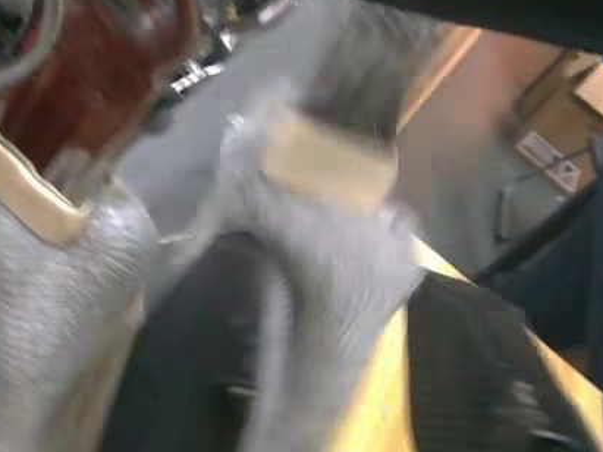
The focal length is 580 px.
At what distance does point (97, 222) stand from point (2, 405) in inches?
1.43

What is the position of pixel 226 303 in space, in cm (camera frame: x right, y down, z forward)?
(-1.1, 1.1, 8.1)

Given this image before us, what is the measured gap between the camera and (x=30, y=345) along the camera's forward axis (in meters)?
0.089

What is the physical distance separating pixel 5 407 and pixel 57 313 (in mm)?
21

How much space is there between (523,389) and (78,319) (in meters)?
0.062

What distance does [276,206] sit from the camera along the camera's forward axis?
0.090 m

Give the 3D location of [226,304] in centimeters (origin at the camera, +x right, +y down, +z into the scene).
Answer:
(-1.1, 1.1, 8.1)

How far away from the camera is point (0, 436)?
95 millimetres

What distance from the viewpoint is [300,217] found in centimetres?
9.0

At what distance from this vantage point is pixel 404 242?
0.093 m

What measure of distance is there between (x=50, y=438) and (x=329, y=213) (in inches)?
2.26

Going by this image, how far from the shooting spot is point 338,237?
89 millimetres

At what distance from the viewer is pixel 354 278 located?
3.45 inches

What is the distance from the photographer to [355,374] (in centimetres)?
8.8

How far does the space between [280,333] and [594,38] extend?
54 millimetres

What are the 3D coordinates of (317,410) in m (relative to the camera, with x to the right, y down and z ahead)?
(0.002, 0.027, 0.084)

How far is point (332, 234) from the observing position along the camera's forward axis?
3.52 inches
